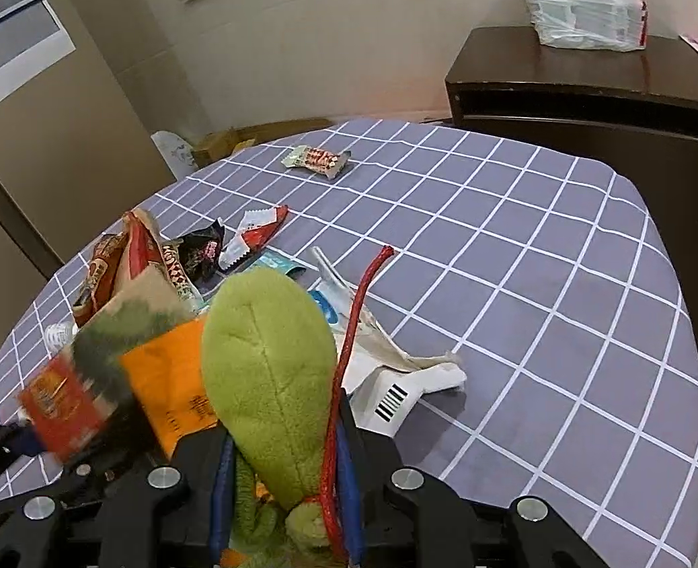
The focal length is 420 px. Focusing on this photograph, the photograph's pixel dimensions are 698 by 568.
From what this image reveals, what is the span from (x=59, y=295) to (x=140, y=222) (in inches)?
7.31

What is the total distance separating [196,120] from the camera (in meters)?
1.44

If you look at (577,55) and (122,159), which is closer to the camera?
(577,55)

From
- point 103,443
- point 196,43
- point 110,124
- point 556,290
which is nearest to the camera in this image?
point 103,443

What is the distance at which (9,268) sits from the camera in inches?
27.75

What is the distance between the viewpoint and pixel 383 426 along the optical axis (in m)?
0.15

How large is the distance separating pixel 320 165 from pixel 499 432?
269mm

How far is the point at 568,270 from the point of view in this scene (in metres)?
0.21

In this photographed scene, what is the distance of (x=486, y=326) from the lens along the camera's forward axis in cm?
20.3

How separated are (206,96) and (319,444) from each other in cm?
150.8

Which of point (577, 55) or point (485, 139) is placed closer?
point (485, 139)

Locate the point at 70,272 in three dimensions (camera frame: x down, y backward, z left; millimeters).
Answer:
(-14, -378, 299)

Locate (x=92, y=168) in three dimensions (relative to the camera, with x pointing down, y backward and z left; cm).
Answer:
(-30.2, -87.5, 63.6)

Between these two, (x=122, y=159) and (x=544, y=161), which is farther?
(x=122, y=159)

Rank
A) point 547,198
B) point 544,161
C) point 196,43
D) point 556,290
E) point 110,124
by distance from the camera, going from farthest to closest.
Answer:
1. point 196,43
2. point 110,124
3. point 544,161
4. point 547,198
5. point 556,290

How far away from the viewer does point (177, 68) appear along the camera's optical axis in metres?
1.26

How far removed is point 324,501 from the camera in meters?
0.09

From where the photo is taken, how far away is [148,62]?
4.165 ft

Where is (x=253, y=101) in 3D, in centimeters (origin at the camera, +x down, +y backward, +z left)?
(-62.0, -128.0, 30.3)

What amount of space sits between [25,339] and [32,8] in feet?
2.95

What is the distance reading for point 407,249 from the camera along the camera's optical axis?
258 millimetres

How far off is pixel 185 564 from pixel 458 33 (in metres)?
1.10

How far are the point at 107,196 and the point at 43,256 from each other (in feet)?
0.77
